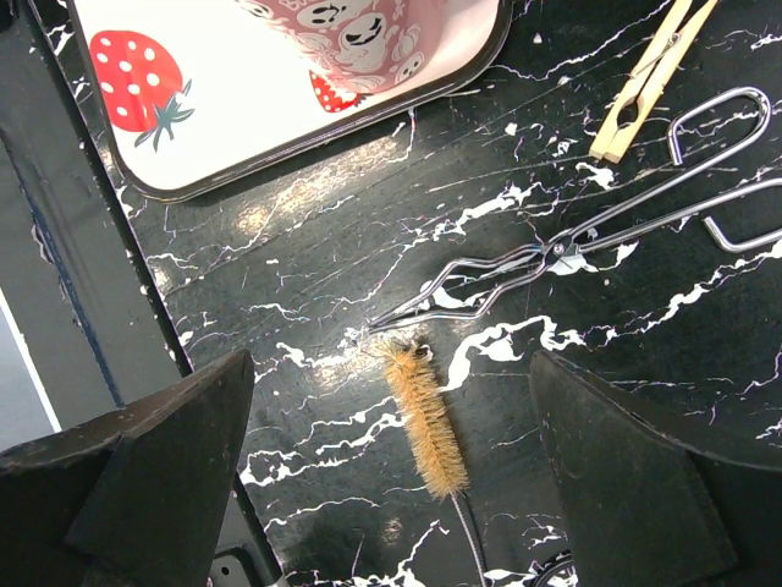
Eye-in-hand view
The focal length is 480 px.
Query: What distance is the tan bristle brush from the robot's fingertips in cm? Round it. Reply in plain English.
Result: Distance from the fingertips to the tan bristle brush: 13 cm.
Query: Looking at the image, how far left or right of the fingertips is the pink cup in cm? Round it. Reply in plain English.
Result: The TCP must translate sideways to align with the pink cup, by 1 cm left.
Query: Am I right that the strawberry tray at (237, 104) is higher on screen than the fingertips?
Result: Yes.
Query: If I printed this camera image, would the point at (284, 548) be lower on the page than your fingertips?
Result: Yes.
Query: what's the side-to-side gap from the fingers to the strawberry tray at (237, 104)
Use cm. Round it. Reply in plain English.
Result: To line the gripper up with the strawberry tray, it needs to move 10 cm left.
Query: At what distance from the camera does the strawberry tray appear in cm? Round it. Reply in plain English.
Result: The depth of the strawberry tray is 30 cm.
